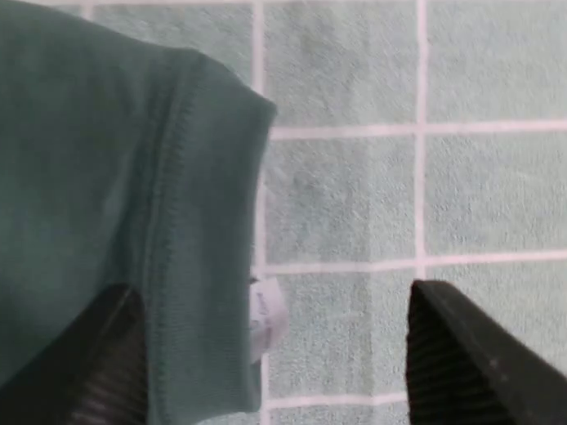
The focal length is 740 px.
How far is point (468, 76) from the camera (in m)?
0.209
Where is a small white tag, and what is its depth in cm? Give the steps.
Position in the image: (267, 305)
Edge pixels: (268, 279), (270, 348)
Size in pixels = √((270 - 268)² + (348 - 279)²) = 69 px
Real size ≈ 1.9 cm
Distance = focal length × real size / size in pixels = 740 × 1.9 / 69 = 20.4 cm
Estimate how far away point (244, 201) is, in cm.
19.2
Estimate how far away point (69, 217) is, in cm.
18.5
